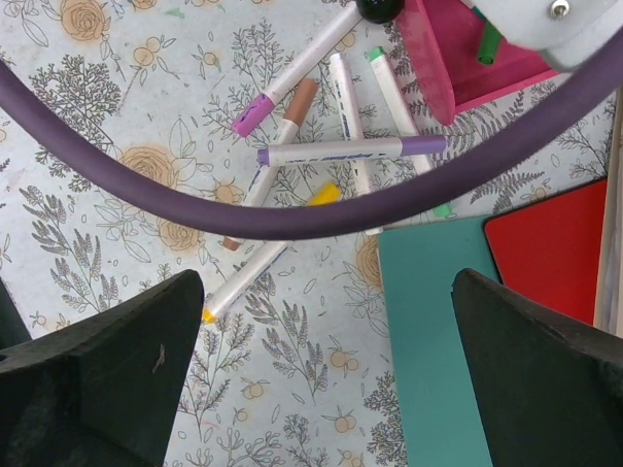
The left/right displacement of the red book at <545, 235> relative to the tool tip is 155 mm right.
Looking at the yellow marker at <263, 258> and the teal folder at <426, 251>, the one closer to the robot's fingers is the yellow marker.
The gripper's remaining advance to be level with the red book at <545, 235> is 116 mm.
